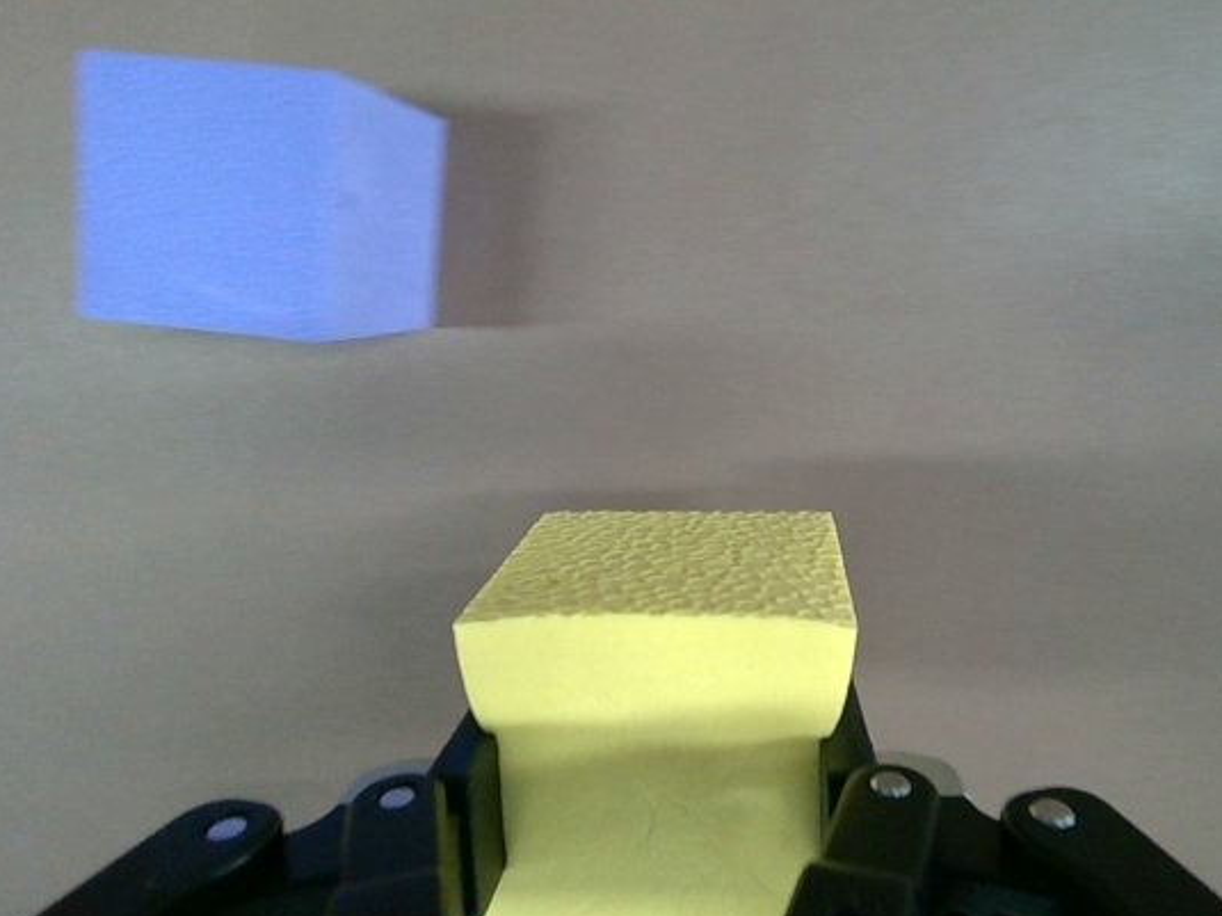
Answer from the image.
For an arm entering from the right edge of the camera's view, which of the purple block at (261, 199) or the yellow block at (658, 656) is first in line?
the yellow block

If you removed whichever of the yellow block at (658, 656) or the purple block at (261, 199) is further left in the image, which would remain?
the yellow block

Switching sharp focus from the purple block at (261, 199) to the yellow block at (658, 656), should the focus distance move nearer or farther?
nearer

